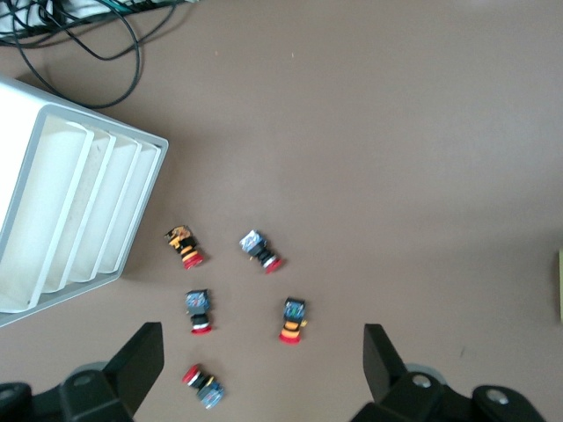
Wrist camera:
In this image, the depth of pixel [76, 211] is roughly 470 mm.
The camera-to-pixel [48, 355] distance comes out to 694 mm.
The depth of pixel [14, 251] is 398 mm.
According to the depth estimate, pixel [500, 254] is 577 mm from the camera.
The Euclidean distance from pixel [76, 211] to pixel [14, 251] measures 91 mm.
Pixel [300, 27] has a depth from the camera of 592 mm.
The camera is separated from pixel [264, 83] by 605 mm.
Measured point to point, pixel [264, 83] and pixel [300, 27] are 113 mm apart.
